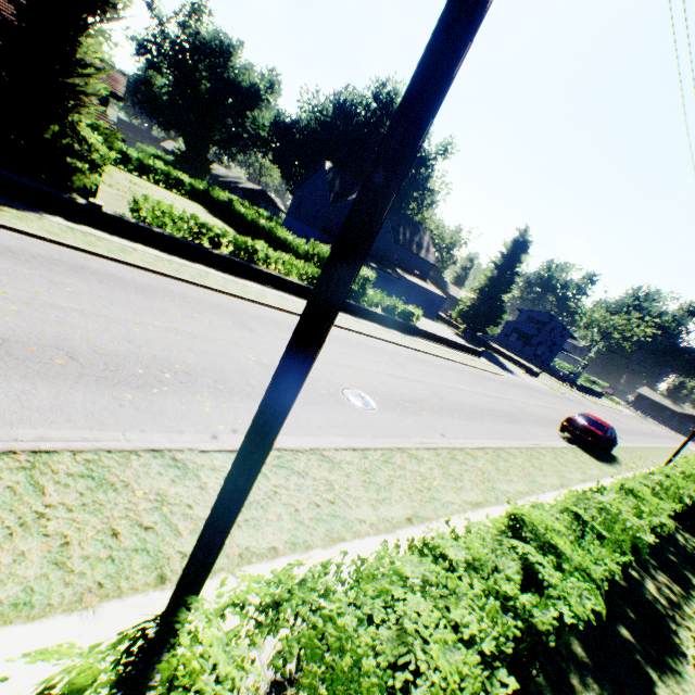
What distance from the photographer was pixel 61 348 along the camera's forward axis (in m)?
6.05

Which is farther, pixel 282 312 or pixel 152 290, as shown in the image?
pixel 282 312

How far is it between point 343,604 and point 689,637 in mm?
9060

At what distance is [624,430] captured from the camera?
117 feet

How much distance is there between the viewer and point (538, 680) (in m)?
4.50

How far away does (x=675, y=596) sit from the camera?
8.32 metres

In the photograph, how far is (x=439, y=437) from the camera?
10.5m

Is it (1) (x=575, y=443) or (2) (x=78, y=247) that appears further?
(1) (x=575, y=443)

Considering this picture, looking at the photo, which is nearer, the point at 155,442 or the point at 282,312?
the point at 155,442

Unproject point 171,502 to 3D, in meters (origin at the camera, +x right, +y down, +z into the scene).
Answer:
(-2.15, 1.89, 4.23)

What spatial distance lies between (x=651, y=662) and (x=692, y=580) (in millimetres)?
5993

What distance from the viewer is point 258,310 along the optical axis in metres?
13.7

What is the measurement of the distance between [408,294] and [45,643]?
45426mm

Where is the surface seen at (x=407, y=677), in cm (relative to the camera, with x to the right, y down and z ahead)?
(35, 192, 202)

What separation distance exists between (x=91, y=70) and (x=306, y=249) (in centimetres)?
1763

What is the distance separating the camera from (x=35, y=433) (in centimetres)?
436

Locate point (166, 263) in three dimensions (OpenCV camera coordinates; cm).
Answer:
(-687, -320, 1321)

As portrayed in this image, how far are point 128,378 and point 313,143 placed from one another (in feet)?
184

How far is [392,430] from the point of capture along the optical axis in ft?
30.7

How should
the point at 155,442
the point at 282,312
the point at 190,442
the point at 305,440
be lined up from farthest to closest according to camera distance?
the point at 282,312 → the point at 305,440 → the point at 190,442 → the point at 155,442

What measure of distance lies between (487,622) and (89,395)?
588cm

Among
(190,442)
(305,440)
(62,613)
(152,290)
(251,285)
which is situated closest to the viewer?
(62,613)

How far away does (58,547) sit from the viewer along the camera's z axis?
3264 millimetres
